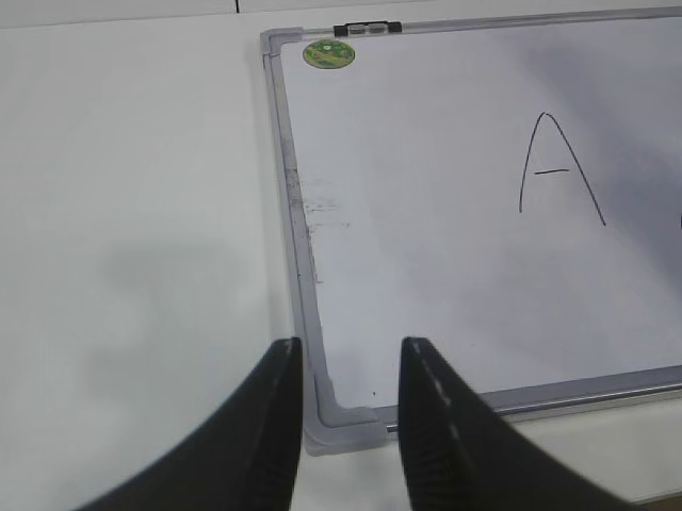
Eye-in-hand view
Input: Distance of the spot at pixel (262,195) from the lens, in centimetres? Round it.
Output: 43 centimetres.
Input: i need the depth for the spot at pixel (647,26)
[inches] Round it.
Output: 24 inches.
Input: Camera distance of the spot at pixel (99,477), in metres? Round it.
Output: 0.29 metres.
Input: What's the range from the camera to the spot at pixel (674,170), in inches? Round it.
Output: 18 inches.
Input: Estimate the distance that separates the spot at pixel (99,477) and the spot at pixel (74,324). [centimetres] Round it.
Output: 11 centimetres.
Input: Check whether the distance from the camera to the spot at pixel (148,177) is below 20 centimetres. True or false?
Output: False.
